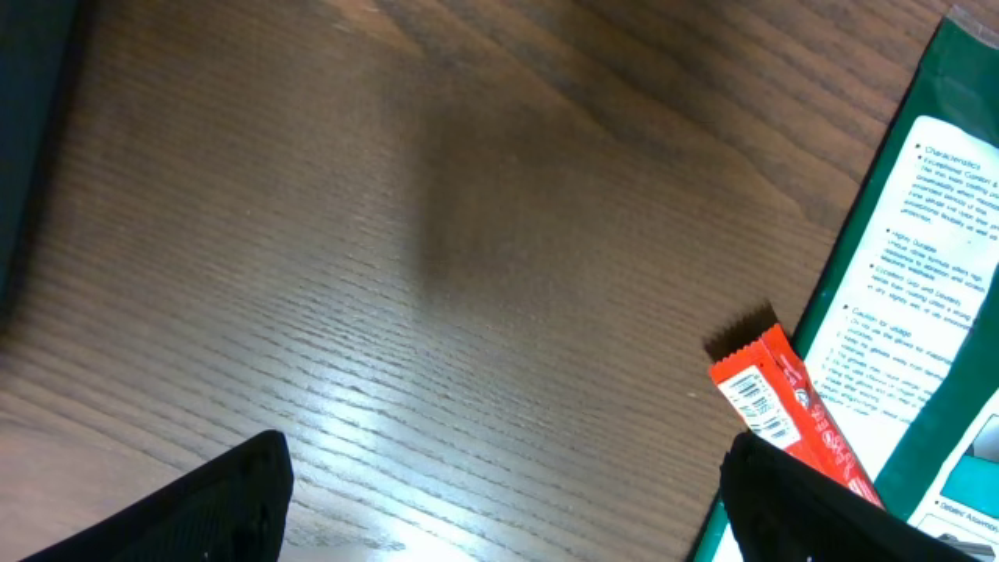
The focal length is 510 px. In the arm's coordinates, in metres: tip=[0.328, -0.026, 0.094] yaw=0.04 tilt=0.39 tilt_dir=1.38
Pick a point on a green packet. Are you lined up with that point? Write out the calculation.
Green packet: pixel (896, 337)
Going straight down, the gripper lands at: (477, 348)
Offset right in the picture: about 0.162 m
Offset up in the picture: about 0.007 m
Picture right, in the arm's axes = (cos(yaw), sin(yaw)) = (cos(0.04), sin(0.04)) = (0.999, 0.040)
Picture up, in the arm's axes = (-sin(yaw), cos(yaw)) = (-0.040, 0.999)
Move = offset right * picture right + offset up * picture up = 0.162 * (0.999, 0.040) + 0.007 * (-0.040, 0.999) = (0.162, 0.013) m
New position = tip + move = (0.328, -0.026) + (0.162, 0.013) = (0.490, -0.013) m
Length of the move = sqrt(0.162^2 + 0.013^2) = 0.163 m
Lined up (within 0.02 m)? 0.163 >= 0.02, so no
